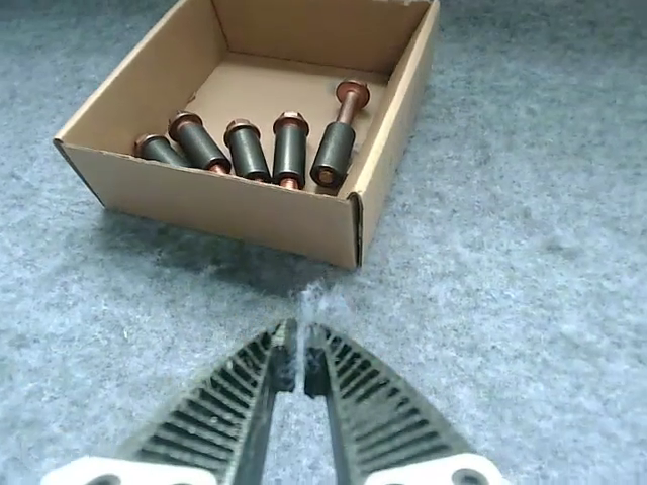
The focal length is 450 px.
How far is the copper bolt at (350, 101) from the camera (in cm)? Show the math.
Actual size ≈ 1.8 cm
Endpoints: (340, 101), (368, 101)
Apparent size = 368 − 340 = 28 px
Distance from the camera = focal length × actual size ÷ apparent size = 450 × 1.8 ÷ 28 = 28.9 cm
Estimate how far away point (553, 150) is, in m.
0.25
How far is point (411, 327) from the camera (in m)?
0.20
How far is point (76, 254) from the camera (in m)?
0.24
